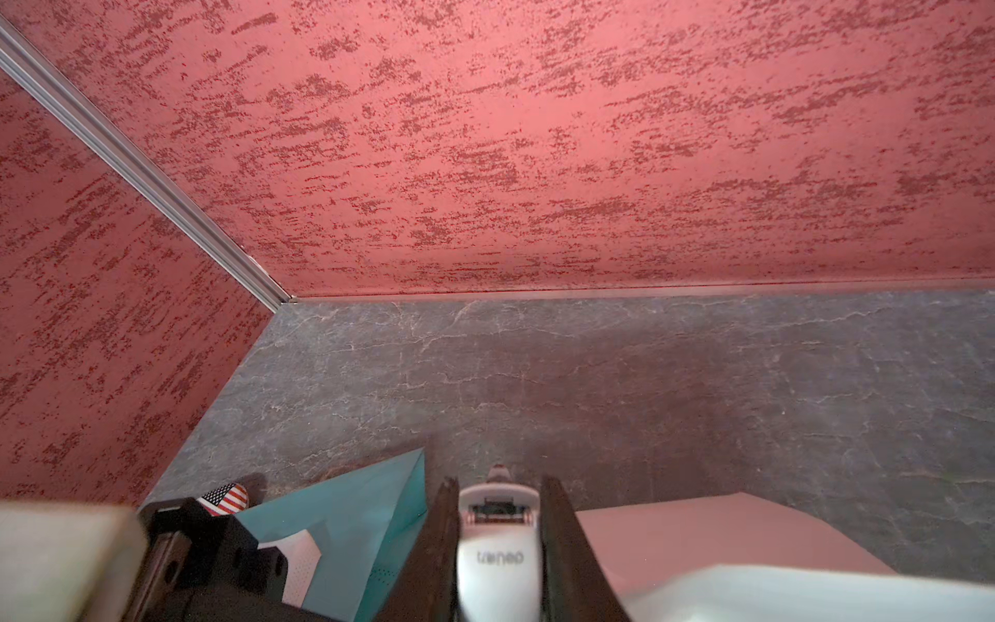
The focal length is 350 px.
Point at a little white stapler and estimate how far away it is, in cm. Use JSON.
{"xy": [497, 549], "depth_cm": 6.8}
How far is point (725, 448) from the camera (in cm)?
34.0
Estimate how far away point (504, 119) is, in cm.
36.3
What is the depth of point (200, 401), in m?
0.632
